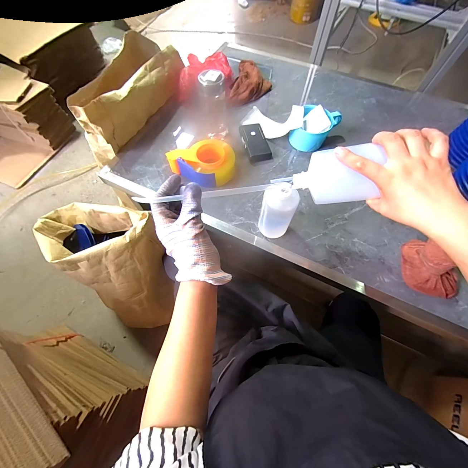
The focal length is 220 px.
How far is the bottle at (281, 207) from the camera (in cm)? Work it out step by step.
Edges: (284, 182), (273, 238)
True size ≈ 12.5 cm
Apparent size = √((284 − 273)² + (238 − 182)²) = 57 px
Distance from the camera = focal length × true size ÷ apparent size = 220 × 12.5 ÷ 57 = 48.2 cm
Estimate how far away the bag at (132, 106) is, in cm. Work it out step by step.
Edges: (173, 47), (86, 140)
True size ≈ 39.1 cm
Apparent size = √((173 − 86)² + (140 − 47)²) = 127 px
Distance from the camera = focal length × true size ÷ apparent size = 220 × 39.1 ÷ 127 = 67.7 cm
